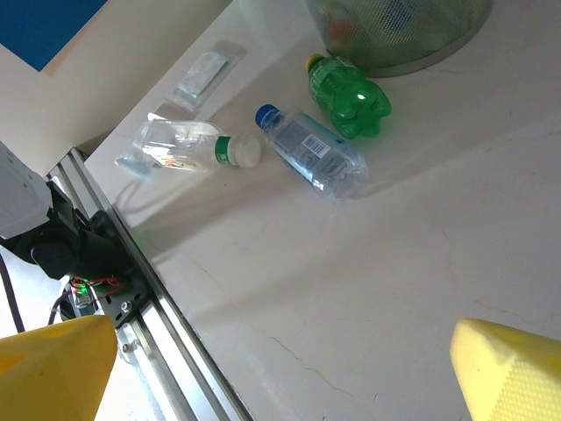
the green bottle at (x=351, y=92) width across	0.059 m.
